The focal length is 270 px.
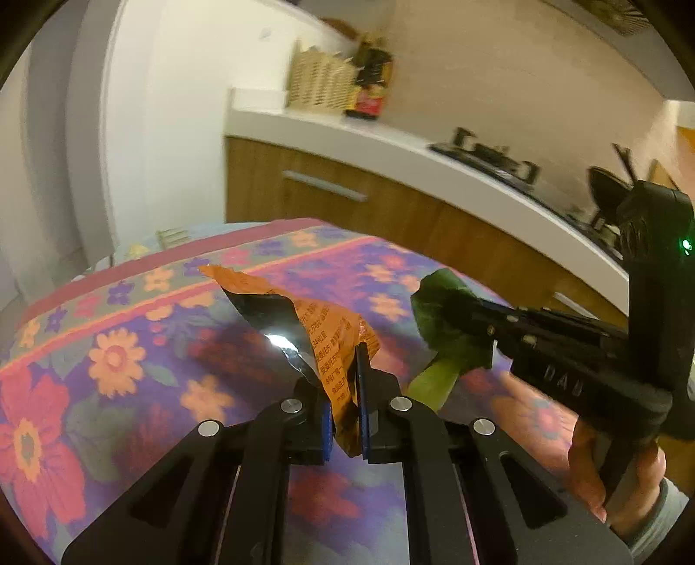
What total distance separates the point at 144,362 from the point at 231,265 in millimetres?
116

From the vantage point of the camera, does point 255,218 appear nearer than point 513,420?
No

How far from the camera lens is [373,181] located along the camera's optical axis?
0.364 metres

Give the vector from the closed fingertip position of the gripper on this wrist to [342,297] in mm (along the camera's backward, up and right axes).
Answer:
(-95, 27, -4)

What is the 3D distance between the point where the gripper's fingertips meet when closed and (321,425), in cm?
6.1

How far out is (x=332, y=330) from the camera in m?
0.099

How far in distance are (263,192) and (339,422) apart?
0.454m

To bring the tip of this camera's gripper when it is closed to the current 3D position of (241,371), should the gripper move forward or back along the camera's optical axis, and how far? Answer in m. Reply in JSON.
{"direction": "forward", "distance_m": 0.022}

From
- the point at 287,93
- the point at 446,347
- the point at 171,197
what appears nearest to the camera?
the point at 446,347

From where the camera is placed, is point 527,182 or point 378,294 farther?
point 527,182

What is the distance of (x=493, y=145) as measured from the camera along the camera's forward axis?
69.2 centimetres

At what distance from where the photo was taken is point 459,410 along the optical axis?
165 mm

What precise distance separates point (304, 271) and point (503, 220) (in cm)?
26.9

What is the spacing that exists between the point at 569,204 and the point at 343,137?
854mm

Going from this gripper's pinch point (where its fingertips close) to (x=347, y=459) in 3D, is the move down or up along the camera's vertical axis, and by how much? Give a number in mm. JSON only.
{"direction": "down", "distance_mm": 62}

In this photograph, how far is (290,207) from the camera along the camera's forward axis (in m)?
0.445

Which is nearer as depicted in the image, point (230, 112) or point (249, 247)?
point (249, 247)

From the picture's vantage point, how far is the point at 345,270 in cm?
25.2

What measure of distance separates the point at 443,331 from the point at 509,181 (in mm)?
370

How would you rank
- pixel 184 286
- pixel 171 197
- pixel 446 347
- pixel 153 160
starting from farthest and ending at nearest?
pixel 171 197, pixel 153 160, pixel 184 286, pixel 446 347

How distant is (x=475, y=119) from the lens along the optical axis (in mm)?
671

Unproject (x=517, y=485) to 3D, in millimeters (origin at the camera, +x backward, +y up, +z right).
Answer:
(-43, -51, 44)

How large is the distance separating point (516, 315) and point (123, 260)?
0.322 metres

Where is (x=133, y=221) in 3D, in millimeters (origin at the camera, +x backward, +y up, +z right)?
(-298, 99, -323)

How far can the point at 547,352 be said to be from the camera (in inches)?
3.27

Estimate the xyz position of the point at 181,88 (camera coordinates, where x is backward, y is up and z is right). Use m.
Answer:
(-0.253, 0.294, -0.246)

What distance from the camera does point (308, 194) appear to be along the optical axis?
418 mm
